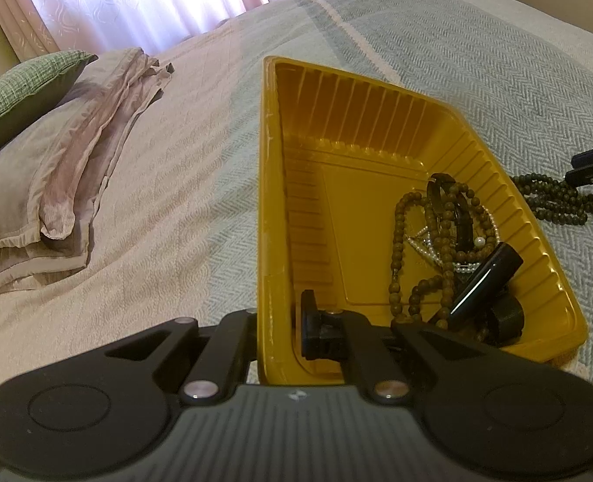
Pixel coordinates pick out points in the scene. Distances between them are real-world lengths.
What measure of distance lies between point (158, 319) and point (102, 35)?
6.315 feet

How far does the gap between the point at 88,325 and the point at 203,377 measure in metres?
0.321

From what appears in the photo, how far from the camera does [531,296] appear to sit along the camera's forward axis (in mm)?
183

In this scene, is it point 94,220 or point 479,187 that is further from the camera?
point 94,220

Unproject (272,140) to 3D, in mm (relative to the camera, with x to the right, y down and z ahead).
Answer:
(-13, -56, 174)

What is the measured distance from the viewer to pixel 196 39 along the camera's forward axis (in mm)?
990

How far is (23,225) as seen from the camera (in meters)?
0.335

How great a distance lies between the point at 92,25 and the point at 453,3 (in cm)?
186.2

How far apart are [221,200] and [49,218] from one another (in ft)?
0.854

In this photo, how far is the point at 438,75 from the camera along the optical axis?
1.327 ft

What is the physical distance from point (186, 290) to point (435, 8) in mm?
796

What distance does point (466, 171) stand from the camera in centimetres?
26.3

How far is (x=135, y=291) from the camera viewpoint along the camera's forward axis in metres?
0.307

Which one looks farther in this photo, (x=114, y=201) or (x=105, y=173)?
(x=105, y=173)

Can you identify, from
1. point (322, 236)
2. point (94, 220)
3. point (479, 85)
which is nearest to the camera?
point (322, 236)

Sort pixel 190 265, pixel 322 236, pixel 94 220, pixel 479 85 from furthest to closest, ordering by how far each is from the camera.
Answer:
pixel 94 220 > pixel 479 85 > pixel 190 265 > pixel 322 236

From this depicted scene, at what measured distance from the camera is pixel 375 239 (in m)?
0.232

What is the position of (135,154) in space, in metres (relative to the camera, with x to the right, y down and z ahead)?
(-0.296, -0.155, 0.523)

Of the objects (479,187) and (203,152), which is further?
(203,152)

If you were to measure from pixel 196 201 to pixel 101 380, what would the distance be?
32.9 cm

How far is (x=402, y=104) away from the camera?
27.5 cm

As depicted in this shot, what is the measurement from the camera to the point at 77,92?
52.2cm

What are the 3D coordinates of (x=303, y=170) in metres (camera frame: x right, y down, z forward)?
(0.006, -0.057, 0.257)
